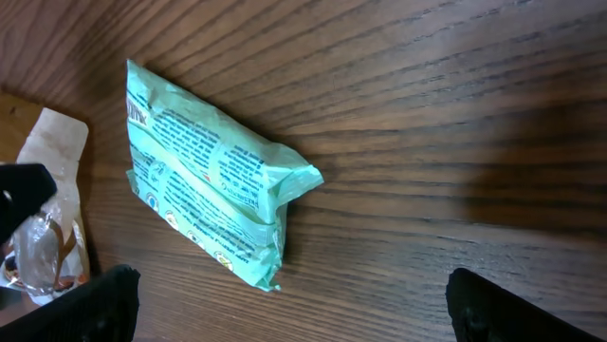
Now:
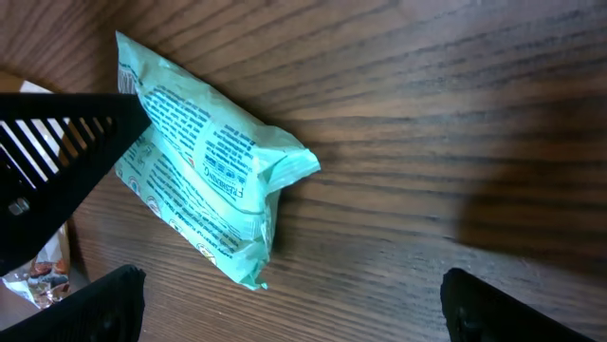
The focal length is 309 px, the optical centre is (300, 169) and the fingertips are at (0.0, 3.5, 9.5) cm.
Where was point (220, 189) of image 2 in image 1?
[237, 200]
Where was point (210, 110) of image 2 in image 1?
[219, 132]
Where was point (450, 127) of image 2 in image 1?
[436, 137]
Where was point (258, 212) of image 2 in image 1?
[270, 223]
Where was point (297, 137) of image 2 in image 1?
[299, 151]
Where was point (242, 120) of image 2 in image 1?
[249, 139]
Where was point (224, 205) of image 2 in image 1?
[239, 215]
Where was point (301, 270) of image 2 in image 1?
[307, 273]
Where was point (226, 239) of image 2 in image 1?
[242, 245]
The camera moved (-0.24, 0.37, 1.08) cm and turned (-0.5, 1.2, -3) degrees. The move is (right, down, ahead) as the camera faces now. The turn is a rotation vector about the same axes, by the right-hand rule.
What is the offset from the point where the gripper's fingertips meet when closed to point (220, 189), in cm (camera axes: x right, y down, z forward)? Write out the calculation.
Match in image 1: (237, 200)
Lens distortion: small
Corrected for the turn = (237, 200) rotated by (0.5, -1.2, 3) degrees = (229, 194)
Parallax in x = 229 - 220 = 9 px, too small to triangulate
Estimated depth: about 12.3 cm
Right of the camera = (x - centre x) * depth / focal length = (220 - 300) * 12.3 / 309 = -3.2 cm
Down from the camera = (y - centre y) * depth / focal length = (189 - 169) * 12.3 / 309 = 0.8 cm
Offset = (right, down, depth) - fingertips = (-3.2, 0.8, 12.3) - (0.0, 3.5, 9.5) = (-3.2, -2.7, 2.8) cm
Is that point where the fingertips would close? no
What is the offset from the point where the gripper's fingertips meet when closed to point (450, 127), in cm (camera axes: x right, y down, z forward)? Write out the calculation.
Match in image 1: (436, 137)
Lens distortion: small
Corrected for the turn = (436, 137) rotated by (0.5, -1.2, 3) degrees = (430, 142)
Parallax in x = 430 - 450 = -20 px
Pixels from centre = 430 - 300 = 130 px
Depth = (focal length * move right - pixels from centre * move ahead) / parallax = (309 * (-0.24) - 130 * 1.08) / (-20) = (-74.16 - 140.4) / (-20) = -214.56 / (-20) = 10.7 cm
Right of the camera = (x - centre x) * depth / focal length = (450 - 300) * 10.7 / 309 = 5.2 cm
Down from the camera = (y - centre y) * depth / focal length = (127 - 169) * 10.7 / 309 = -1.5 cm
Offset = (right, down, depth) - fingertips = (5.2, -1.5, 10.7) - (0.0, 3.5, 9.5) = (5.2, -5.0, 1.2) cm
Is that point where the fingertips would close? no
